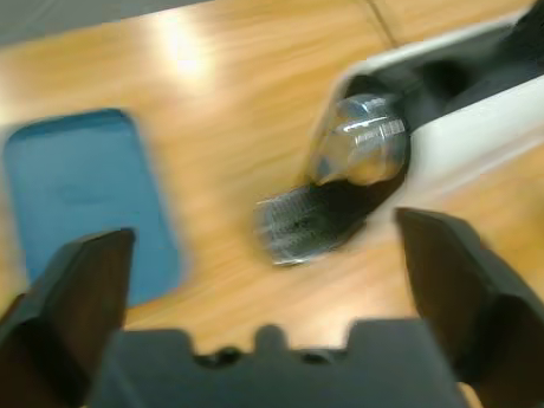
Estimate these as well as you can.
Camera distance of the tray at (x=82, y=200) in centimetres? 38.5 cm
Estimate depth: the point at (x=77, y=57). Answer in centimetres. 46.5 cm
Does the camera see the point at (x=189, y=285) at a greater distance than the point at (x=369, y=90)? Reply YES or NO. YES
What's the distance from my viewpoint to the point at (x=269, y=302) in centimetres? 37.5 cm
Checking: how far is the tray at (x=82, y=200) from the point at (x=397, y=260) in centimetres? 37.1 cm
